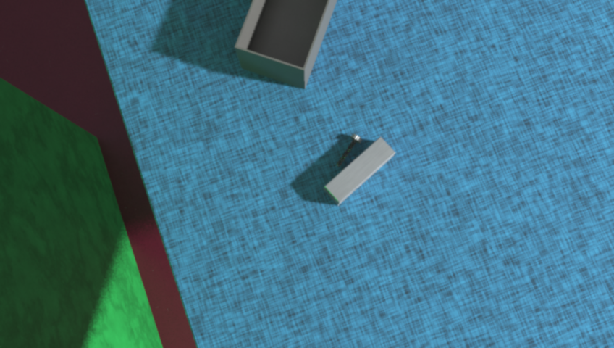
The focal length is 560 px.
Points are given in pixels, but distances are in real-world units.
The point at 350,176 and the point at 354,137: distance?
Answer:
4.5 centimetres
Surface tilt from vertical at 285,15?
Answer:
90°
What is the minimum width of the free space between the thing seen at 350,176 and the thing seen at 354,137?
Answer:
0.6 centimetres
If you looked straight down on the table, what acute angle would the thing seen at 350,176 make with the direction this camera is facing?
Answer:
50°
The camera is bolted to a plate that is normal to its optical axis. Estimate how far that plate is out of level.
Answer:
10°
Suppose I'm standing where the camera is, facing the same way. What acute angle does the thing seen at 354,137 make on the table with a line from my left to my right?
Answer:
56°
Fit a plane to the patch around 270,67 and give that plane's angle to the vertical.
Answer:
0°
